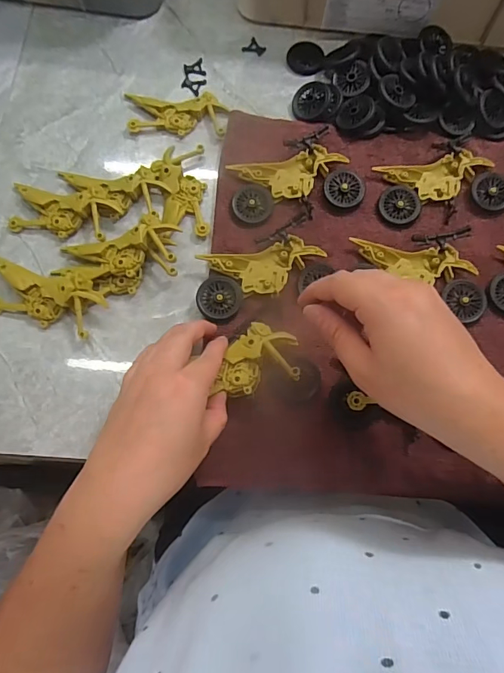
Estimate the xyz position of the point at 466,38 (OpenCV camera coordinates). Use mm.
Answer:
(219, -304, 449)

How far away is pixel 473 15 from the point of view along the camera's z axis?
42.6cm

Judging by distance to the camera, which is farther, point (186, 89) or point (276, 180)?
point (186, 89)

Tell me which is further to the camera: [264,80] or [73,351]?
[264,80]

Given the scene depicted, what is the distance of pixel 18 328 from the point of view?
1.207ft

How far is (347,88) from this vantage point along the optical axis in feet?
1.405

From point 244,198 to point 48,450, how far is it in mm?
266

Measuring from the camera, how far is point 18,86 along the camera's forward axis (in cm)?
44.3

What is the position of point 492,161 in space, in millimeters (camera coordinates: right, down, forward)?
(224, -163, 408)

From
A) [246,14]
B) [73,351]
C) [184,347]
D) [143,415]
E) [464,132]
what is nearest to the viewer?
[143,415]

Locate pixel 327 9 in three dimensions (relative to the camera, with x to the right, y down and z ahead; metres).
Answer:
(0.074, -0.322, 0.432)

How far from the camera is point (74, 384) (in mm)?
356

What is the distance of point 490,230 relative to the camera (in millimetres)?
393

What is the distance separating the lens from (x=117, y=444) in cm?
25.7

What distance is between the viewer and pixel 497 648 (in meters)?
0.204

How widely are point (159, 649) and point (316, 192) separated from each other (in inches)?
14.08

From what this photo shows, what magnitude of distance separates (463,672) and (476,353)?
0.152 meters

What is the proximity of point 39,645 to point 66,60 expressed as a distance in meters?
0.508

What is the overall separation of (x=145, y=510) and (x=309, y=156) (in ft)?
1.070

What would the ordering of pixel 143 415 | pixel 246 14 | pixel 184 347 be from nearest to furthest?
pixel 143 415 < pixel 184 347 < pixel 246 14

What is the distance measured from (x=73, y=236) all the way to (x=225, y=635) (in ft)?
1.082

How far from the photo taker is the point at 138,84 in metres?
0.445

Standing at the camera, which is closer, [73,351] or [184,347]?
[184,347]
